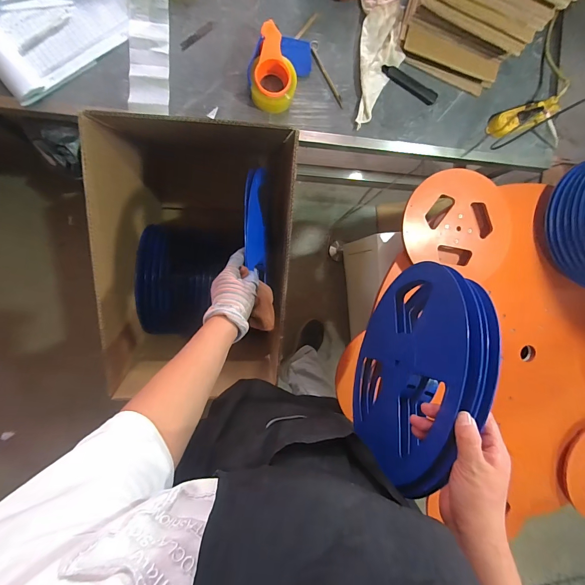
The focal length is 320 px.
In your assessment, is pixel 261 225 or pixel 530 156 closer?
pixel 261 225

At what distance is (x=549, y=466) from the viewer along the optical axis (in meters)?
0.85

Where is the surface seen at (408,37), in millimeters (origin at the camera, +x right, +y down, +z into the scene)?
(267, -583, 741)

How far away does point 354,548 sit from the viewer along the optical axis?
212mm

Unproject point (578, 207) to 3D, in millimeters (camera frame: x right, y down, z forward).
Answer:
(623, -186, 705)

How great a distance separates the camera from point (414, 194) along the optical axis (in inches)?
28.89

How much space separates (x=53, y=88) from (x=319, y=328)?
3.185 ft

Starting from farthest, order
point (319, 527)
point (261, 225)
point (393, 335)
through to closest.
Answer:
point (261, 225) > point (393, 335) > point (319, 527)

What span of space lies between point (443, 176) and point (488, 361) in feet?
1.73

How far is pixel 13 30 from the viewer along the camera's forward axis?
66.2 centimetres

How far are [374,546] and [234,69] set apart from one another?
2.902 ft

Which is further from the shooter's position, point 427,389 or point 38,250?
point 38,250

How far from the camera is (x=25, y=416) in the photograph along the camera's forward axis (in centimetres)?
114.6

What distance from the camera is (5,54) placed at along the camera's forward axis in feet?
2.15

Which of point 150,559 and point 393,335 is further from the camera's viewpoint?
point 393,335

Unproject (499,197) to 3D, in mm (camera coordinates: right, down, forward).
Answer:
(481, -221, 753)

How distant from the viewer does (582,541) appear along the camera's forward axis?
4.592 ft

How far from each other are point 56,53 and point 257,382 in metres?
0.81

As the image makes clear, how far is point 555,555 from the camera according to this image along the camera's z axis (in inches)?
54.52

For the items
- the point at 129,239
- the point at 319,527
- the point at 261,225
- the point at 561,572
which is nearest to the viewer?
the point at 319,527

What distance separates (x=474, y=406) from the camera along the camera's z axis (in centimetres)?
33.3

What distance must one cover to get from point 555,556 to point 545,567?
6.4 centimetres

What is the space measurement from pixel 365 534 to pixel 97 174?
65.2cm
